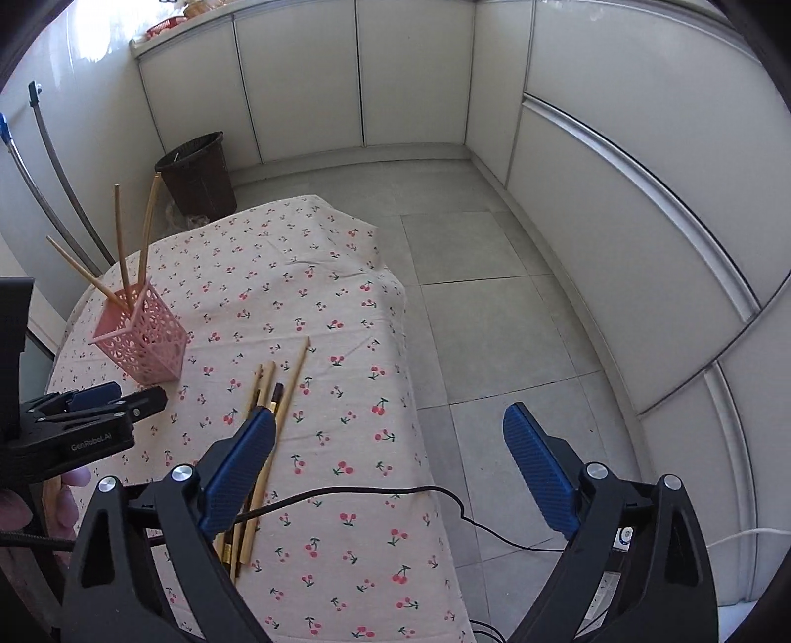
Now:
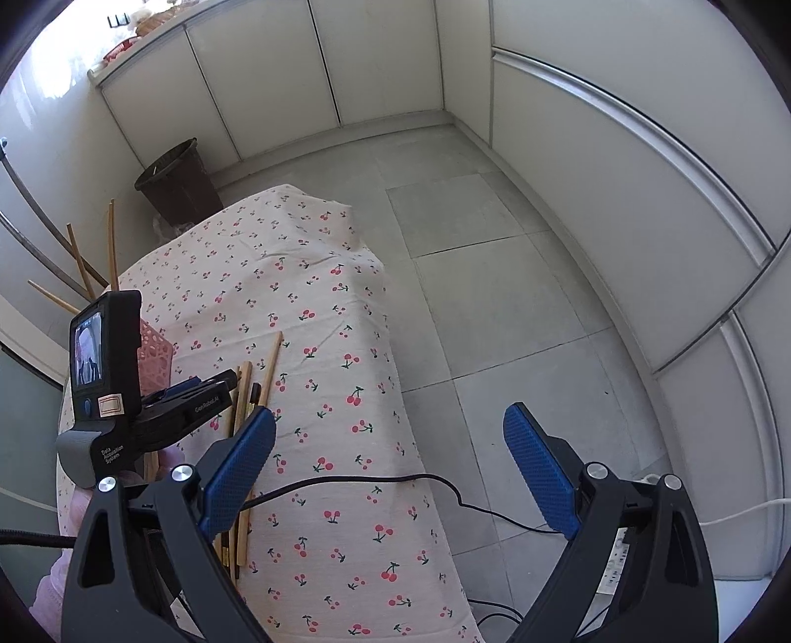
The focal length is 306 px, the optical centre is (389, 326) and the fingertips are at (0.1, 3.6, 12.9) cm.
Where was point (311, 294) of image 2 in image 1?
[340, 306]
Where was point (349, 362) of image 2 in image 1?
[375, 374]
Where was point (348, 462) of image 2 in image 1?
[369, 468]
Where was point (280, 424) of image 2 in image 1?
[301, 425]
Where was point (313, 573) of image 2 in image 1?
[321, 574]
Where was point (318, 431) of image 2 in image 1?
[340, 436]
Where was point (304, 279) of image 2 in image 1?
[333, 290]
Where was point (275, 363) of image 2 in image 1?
[300, 366]
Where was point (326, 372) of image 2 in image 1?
[351, 381]
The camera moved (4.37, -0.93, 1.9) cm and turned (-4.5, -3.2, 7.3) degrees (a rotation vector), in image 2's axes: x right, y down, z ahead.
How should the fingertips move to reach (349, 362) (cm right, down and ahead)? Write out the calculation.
Same point in image 1: (375, 374)
Lens distortion: small
With the camera's turn undone = (375, 374) rotated by (4.5, 3.2, -7.3) degrees = (397, 350)
Disparity in x = 397 - 349 = 48 px
Pixels from centre = 397 - 389 = 8 px
Depth = (focal length · move right - pixels from centre · move ahead) / disparity = (306 · 4.37 - 8 · 1.9) / 48 = (1337.22 - 15.2) / 48 = 1322.02 / 48 = 27.5 cm
Right of the camera = (x - centre x) · depth / focal length = (349 - 389) · 27.5 / 306 = -3.6 cm
Down from the camera = (y - centre y) · depth / focal length = (362 - 326) · 27.5 / 306 = 3.2 cm
From the fingertips = (right, down, depth) - fingertips = (-3.6, 3.2, 27.5) - (0.1, 3.6, 12.9) = (-3.7, -0.4, 14.6) cm
Between the fingers? no
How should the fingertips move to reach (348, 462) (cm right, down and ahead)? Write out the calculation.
Same point in image 1: (369, 468)
Lens distortion: small
With the camera's turn undone = (369, 468) rotated by (4.5, 3.2, -7.3) degrees = (403, 440)
Disparity in x = 403 - 348 = 55 px
Pixels from centre = 403 - 389 = 14 px
Depth = (focal length · move right - pixels from centre · move ahead) / disparity = (306 · 4.37 - 14 · 1.9) / 55 = (1337.22 - 26.6) / 55 = 1310.62 / 55 = 23.8 cm
Right of the camera ≈ -3.5 cm
Down from the camera ≈ 11.4 cm
From the fingertips = (right, down, depth) - fingertips = (-3.5, 11.4, 23.8) - (0.1, 3.6, 12.9) = (-3.6, 7.8, 10.9) cm
Between the fingers? no
